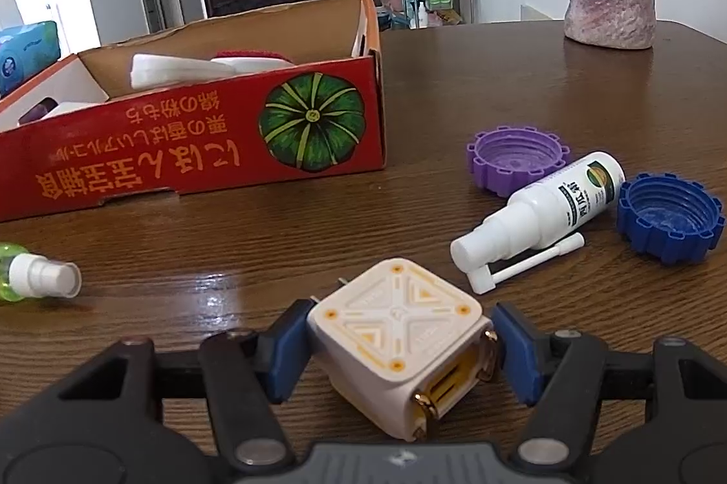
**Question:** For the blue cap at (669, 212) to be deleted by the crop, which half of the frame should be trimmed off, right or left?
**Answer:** right

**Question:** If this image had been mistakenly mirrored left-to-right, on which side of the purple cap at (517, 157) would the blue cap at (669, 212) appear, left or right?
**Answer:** left

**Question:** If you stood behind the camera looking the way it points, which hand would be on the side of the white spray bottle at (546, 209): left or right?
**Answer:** right

